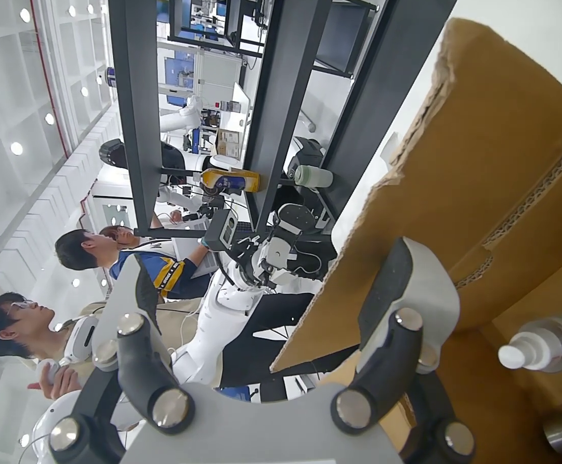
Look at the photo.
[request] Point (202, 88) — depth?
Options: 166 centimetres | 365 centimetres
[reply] 365 centimetres
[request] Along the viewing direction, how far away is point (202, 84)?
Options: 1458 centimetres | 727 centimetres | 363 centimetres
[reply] 363 centimetres
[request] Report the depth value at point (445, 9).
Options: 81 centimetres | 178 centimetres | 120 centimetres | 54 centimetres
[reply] 54 centimetres
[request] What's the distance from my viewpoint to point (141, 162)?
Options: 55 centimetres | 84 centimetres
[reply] 55 centimetres
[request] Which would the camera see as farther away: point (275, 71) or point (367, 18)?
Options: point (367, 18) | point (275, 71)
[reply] point (367, 18)
